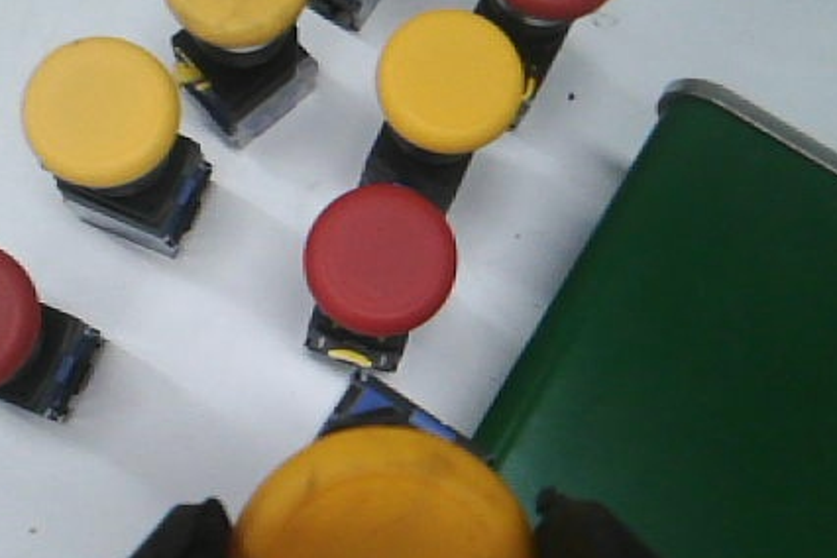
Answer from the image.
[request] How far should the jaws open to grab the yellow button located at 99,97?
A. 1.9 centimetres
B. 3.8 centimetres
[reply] B.
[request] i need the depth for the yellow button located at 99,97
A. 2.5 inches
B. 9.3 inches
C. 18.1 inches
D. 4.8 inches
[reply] B.
